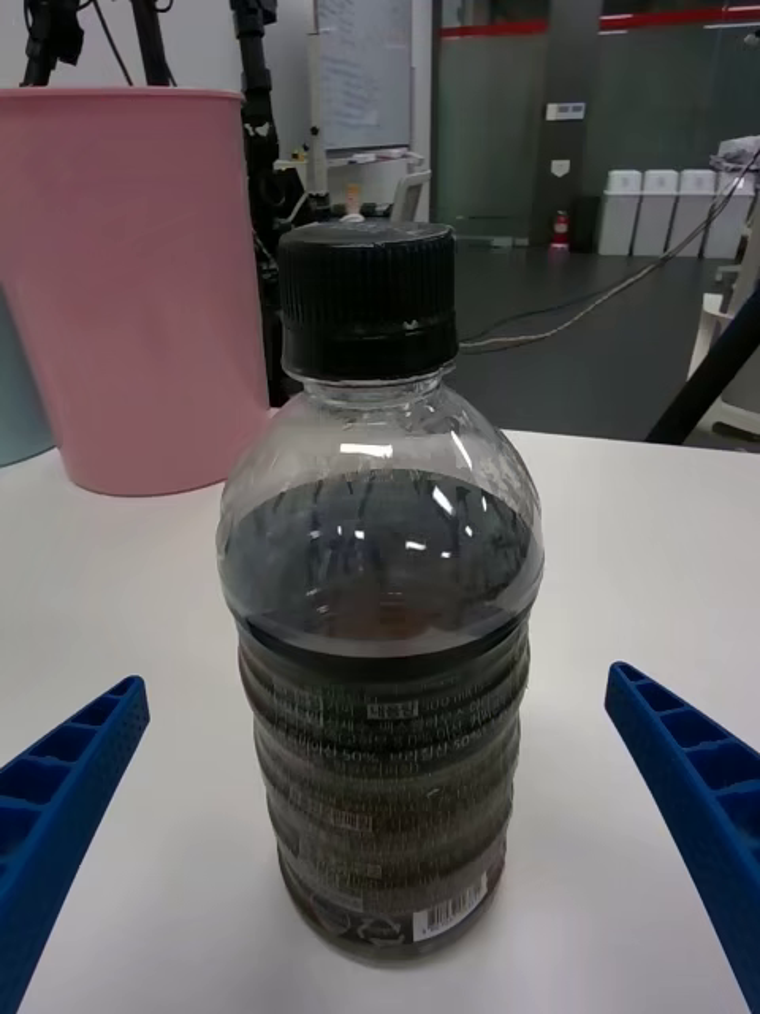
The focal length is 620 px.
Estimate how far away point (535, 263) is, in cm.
553.9
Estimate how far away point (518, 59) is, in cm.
542.4
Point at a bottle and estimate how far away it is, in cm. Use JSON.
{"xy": [382, 618], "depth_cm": 10.6}
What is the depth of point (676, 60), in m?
4.99
